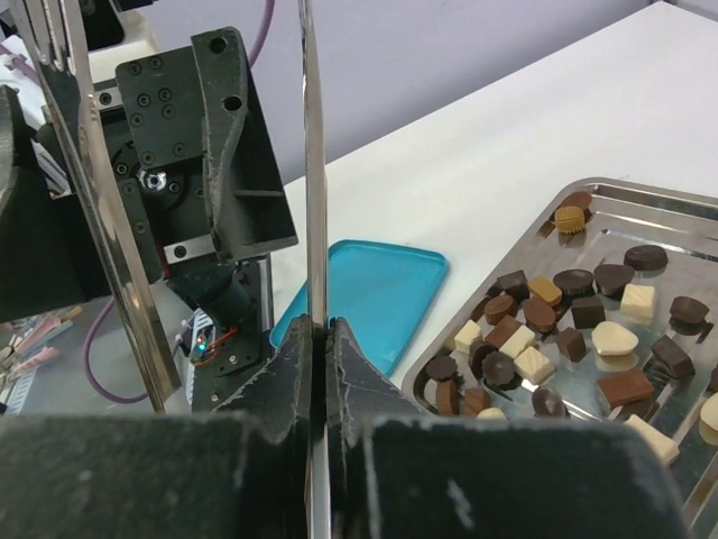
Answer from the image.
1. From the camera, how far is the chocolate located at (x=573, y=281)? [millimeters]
490 millimeters from the camera.
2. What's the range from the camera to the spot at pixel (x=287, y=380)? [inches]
The spot at pixel (x=287, y=380) sits about 3.6 inches away.
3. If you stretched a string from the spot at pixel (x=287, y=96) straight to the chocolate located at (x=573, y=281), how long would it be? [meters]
It comes to 0.548 meters.
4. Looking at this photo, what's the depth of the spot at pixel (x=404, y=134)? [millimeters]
I'd say 824 millimeters.
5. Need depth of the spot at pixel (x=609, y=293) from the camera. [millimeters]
Around 473 millimeters.
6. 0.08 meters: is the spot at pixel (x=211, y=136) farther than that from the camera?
yes
